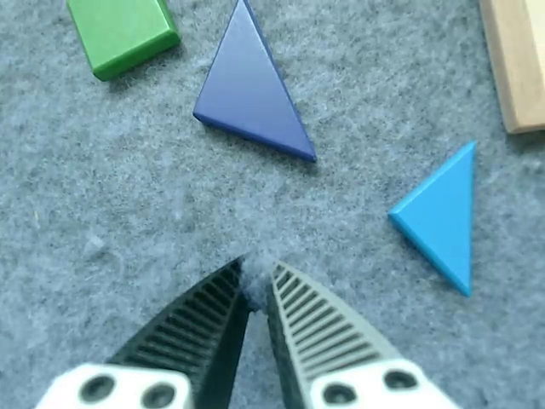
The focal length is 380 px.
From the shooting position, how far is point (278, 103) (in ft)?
0.42

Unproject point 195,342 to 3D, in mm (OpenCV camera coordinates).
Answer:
(-18, 32, 91)

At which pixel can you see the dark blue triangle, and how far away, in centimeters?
(251, 90), 13.1 centimeters

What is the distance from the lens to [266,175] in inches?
5.38

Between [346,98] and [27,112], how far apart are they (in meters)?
0.13

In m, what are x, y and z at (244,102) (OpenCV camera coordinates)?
(-0.009, -0.035, 0.131)

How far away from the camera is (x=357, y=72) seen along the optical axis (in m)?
0.14

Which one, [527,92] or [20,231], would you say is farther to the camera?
[20,231]

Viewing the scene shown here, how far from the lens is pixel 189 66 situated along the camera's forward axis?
0.15m

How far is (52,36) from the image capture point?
157 millimetres

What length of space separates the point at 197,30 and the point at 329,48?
0.167 ft

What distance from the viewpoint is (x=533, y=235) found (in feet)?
0.40

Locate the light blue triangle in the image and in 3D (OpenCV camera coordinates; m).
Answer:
[442,217], at (0.052, 0.004, 0.117)

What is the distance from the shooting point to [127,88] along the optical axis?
0.15m

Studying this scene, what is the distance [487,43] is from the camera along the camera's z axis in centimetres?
12.7

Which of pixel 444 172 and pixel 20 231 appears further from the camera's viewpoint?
pixel 20 231

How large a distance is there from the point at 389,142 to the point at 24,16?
158 mm

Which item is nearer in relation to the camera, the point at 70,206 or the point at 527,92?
the point at 527,92

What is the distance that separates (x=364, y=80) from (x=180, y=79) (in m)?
0.07
